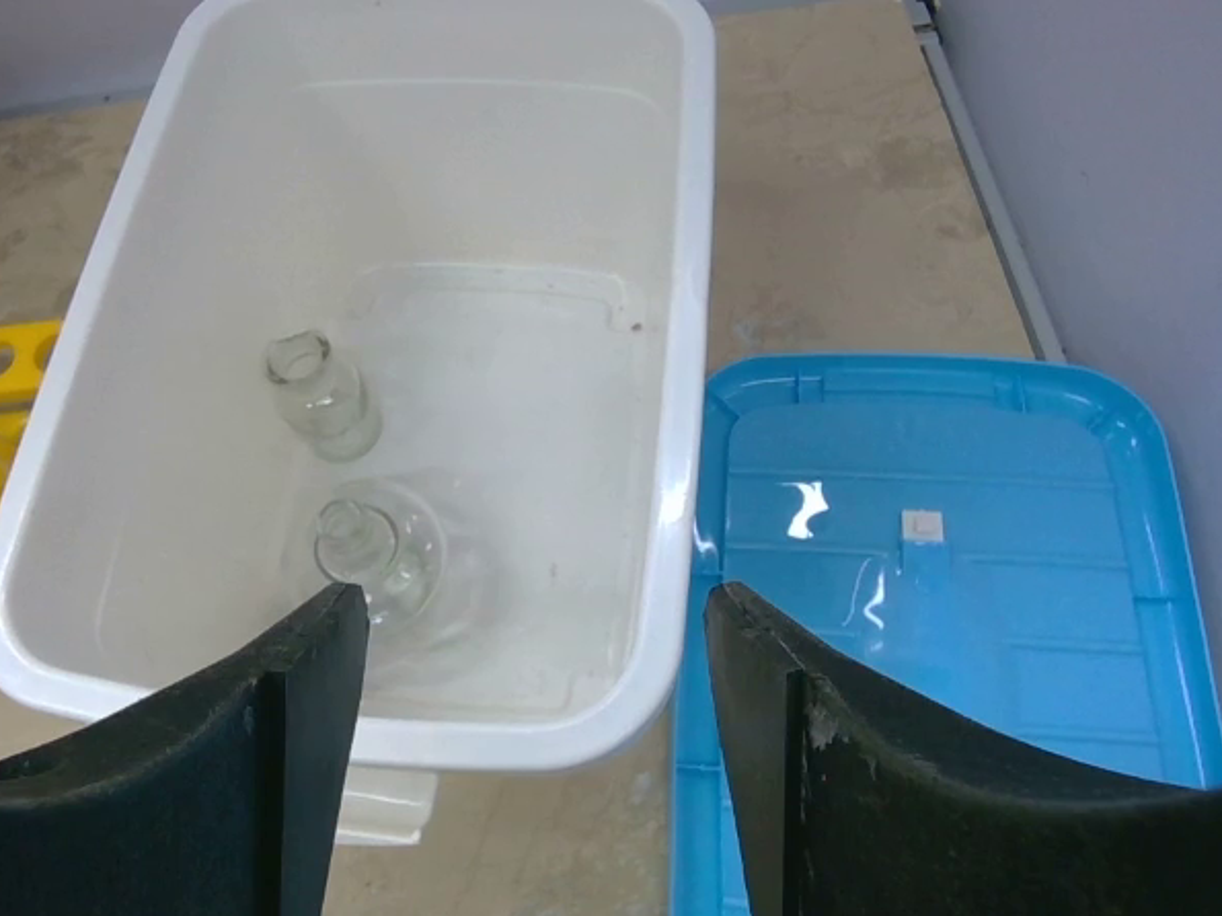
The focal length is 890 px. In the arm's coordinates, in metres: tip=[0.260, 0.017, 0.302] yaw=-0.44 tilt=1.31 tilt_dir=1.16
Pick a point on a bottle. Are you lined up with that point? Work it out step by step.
Bottle: at (325, 405)
Spot straight below the gripper: (580, 722)
Error right in the image ~ -0.131 m
Error up in the image ~ 0.178 m
Image right, in the arm's axes = (cos(yaw), sin(yaw)) = (cos(-0.44), sin(-0.44)) = (0.905, -0.426)
Image up, in the arm's axes = (-sin(yaw), cos(yaw)) = (0.426, 0.905)
Move = error right * image right + error up * image up = -0.131 * (0.905, -0.426) + 0.178 * (0.426, 0.905) = (-0.043, 0.217) m
New position = tip + move = (0.260, 0.017) + (-0.043, 0.217) = (0.217, 0.234) m
Distance to move = sqrt((-0.043)**2 + 0.217**2) = 0.221 m
Lined up (within 0.02 m)? 0.221 >= 0.02, so no
